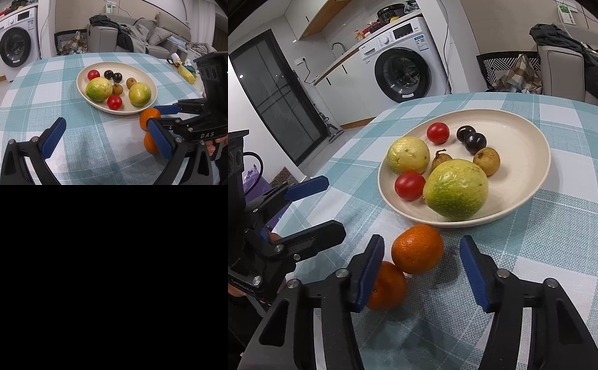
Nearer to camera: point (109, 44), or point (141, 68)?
point (141, 68)

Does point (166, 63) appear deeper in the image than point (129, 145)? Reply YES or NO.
YES

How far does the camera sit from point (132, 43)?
0.954 m

